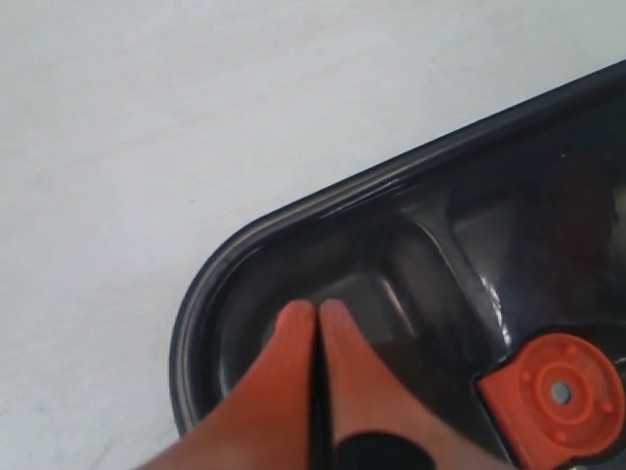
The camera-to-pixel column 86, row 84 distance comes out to 7.8 inches.
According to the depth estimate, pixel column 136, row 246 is 7.1 inches from the camera.
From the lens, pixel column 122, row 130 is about 7.6 inches away.
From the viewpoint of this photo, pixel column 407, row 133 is 7.8 inches away.
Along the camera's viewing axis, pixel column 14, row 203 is 7.3 inches out.
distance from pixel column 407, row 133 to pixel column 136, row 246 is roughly 4.5 inches
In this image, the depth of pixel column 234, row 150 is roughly 7.6 inches.
